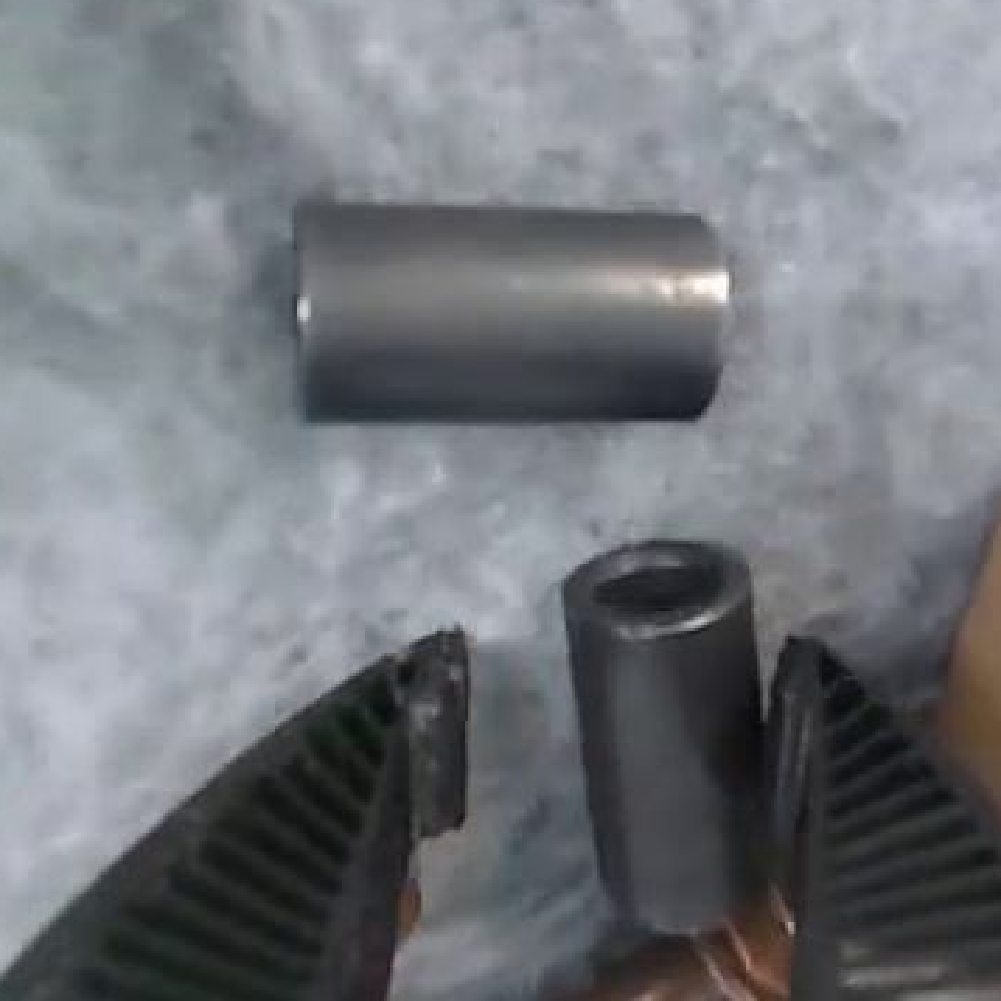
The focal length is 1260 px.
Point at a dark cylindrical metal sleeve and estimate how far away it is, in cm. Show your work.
Pixel: (438, 312)
Endpoints: (299, 310), (725, 319)
Span in the image = √((725 - 299)² + (319 - 310)²) = 426 px
Actual span ≈ 4.0 cm
Distance = focal length · actual span / span in the image = 1260 · 4.0 / 426 = 11.8 cm
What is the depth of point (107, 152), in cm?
11.6
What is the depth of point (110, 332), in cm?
12.0
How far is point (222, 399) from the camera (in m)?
0.12
